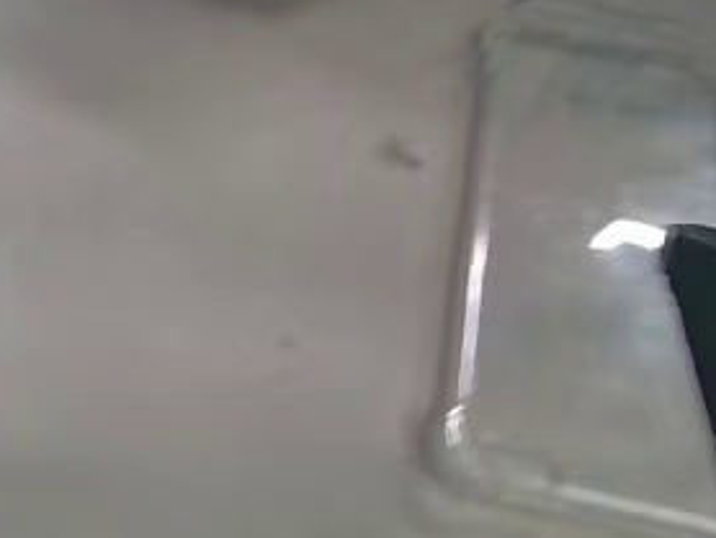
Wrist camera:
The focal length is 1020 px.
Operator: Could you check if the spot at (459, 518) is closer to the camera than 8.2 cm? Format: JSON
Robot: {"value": false}
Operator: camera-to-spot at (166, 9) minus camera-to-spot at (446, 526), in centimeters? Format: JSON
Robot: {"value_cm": 5.9}
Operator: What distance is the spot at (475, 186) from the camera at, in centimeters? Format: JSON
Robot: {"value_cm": 21.3}
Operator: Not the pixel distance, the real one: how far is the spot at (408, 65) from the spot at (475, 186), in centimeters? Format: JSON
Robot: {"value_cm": 3.6}
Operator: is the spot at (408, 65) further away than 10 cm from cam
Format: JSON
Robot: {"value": true}
